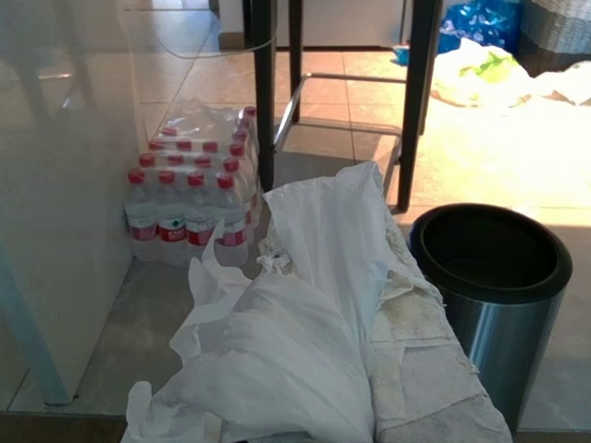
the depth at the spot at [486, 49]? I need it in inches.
approximately 79.0 inches
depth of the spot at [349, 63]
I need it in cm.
approximately 219.3 centimeters
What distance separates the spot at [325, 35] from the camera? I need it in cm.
approximately 229.0 centimeters
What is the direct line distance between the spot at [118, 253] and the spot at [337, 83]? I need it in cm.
approximately 122.4 centimeters
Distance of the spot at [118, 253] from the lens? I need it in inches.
approximately 42.6 inches
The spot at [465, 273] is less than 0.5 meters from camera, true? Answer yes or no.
no
